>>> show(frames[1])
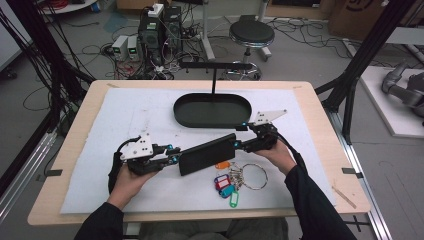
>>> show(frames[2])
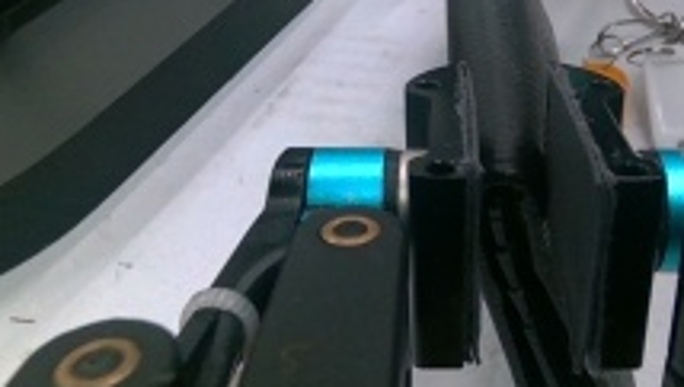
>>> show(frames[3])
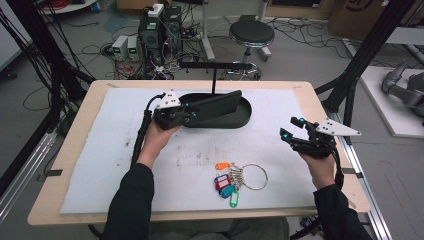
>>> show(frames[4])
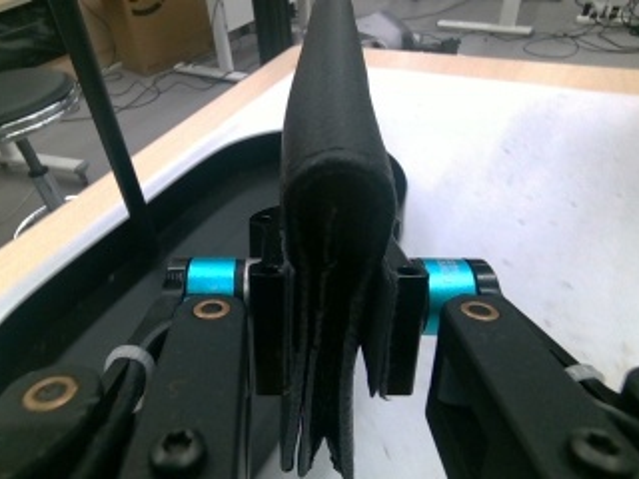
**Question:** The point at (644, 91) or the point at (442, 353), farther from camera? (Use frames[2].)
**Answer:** point at (644, 91)

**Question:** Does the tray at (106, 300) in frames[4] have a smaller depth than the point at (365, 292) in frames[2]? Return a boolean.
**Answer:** False

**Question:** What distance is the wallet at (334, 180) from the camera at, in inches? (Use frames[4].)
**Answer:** 2.8

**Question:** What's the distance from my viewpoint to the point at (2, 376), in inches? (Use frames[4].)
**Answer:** 8.2

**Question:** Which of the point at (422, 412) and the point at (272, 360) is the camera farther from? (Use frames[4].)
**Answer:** point at (422, 412)

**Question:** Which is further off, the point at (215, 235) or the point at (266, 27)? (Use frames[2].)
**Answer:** point at (266, 27)

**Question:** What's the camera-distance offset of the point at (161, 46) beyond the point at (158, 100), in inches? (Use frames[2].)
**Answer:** 2.5

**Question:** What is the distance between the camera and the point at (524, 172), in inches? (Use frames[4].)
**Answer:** 13.3

